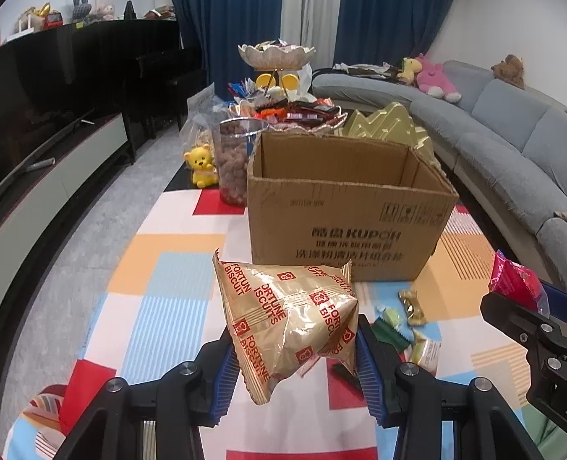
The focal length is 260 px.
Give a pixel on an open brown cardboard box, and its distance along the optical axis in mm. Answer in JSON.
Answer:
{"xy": [343, 226], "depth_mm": 267}

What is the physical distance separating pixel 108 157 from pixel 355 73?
73.78 inches

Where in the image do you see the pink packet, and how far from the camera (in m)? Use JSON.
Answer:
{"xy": [513, 280], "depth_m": 0.088}

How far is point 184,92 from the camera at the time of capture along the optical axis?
5.848ft

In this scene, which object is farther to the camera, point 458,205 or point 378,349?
point 458,205

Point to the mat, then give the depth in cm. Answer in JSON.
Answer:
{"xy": [163, 288], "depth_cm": 32.4}

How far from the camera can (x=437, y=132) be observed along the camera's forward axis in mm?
1296

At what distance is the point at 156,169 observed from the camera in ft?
4.81

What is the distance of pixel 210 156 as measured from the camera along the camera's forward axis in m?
0.49

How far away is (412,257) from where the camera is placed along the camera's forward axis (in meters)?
0.30

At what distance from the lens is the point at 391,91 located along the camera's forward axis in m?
1.63

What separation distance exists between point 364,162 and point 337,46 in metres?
2.48

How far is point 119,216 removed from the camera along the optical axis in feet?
3.65

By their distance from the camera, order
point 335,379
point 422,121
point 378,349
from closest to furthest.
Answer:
point 378,349
point 335,379
point 422,121

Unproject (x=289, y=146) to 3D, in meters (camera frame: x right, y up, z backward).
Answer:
(0.007, 0.121, -0.356)

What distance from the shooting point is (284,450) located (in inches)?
7.06

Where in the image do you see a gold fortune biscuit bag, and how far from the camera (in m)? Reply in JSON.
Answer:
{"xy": [288, 316], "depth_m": 0.093}

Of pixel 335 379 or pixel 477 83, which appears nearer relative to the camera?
pixel 335 379

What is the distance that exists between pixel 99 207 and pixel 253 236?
136.2 centimetres

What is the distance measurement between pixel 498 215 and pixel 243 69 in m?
2.42

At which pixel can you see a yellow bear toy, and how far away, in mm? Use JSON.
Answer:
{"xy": [202, 165], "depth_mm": 482}

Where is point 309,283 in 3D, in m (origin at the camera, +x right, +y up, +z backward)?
(0.011, -0.022, -0.105)
